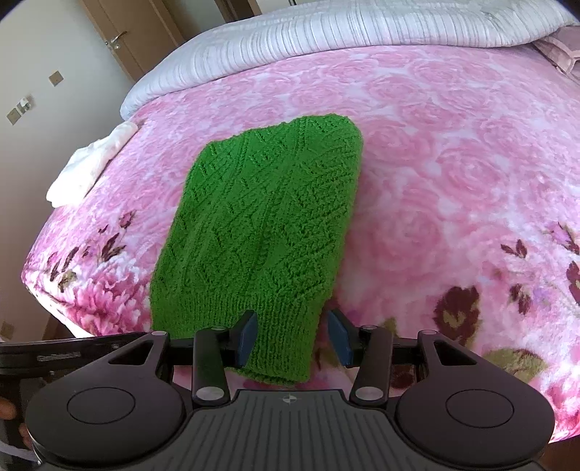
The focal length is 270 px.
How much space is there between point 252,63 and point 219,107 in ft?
0.757

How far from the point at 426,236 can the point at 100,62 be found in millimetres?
2165

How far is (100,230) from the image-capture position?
41.4 centimetres

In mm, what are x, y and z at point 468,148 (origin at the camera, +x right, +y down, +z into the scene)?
(230, -134, 271)

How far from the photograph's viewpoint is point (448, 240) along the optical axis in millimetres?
215

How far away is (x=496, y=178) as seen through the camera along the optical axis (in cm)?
23.1

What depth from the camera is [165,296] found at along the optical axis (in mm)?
235

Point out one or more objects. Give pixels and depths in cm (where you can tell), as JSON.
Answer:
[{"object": "white cloth", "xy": [90, 163], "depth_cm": 56.5}, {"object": "white striped duvet", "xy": [326, 36], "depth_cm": 54.7}, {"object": "door", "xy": [120, 32]}]

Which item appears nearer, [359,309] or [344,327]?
[344,327]

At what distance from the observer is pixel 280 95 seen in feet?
1.645

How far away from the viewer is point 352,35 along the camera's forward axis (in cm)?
52.5

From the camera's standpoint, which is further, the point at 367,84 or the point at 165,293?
the point at 367,84

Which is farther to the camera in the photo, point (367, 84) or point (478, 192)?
point (367, 84)

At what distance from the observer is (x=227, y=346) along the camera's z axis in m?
0.090

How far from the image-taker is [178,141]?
528mm

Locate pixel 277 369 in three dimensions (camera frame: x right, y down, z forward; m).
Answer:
(-0.009, 0.082, 0.177)

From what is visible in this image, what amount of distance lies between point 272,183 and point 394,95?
31.4 cm

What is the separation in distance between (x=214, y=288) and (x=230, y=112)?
0.461 metres
